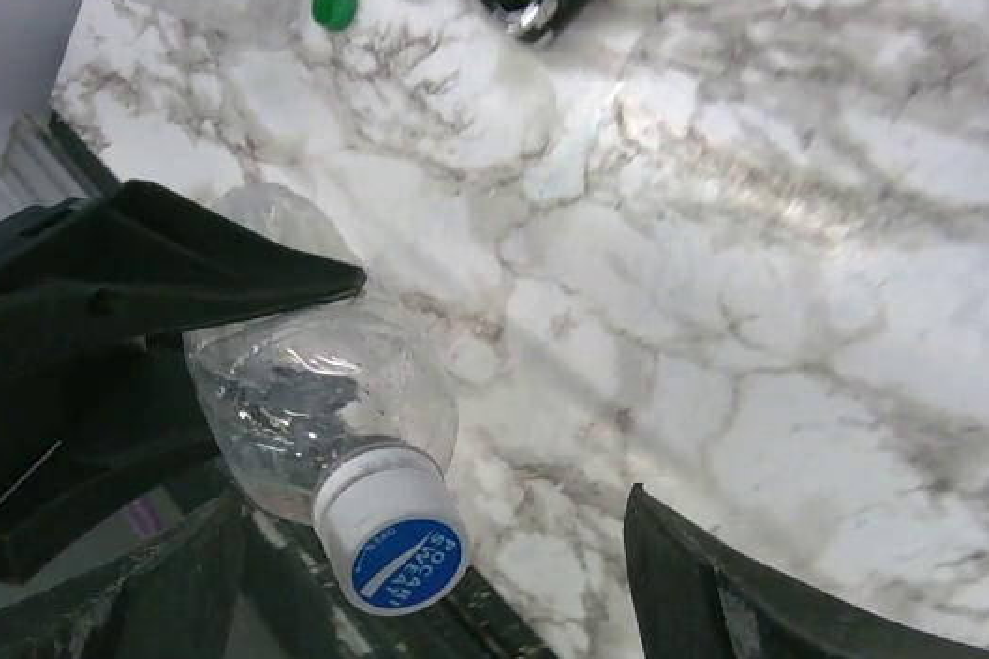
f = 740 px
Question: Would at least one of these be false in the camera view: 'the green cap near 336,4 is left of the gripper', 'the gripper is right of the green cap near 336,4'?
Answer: no

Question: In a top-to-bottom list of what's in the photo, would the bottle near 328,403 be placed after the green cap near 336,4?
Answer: yes

